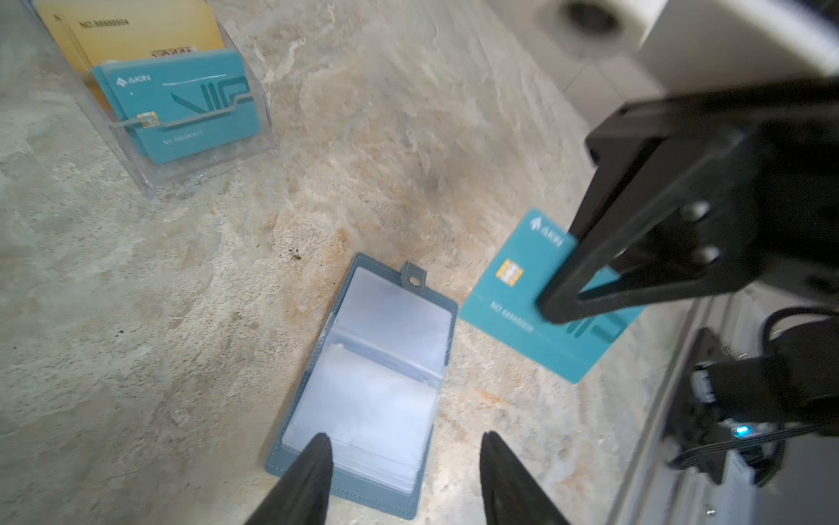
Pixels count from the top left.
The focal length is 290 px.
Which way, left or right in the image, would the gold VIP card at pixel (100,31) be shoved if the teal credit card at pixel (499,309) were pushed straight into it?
left
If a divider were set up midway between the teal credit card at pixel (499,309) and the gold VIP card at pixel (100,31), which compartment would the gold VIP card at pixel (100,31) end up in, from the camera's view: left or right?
left
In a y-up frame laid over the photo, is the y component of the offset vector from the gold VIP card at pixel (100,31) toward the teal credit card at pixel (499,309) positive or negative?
negative
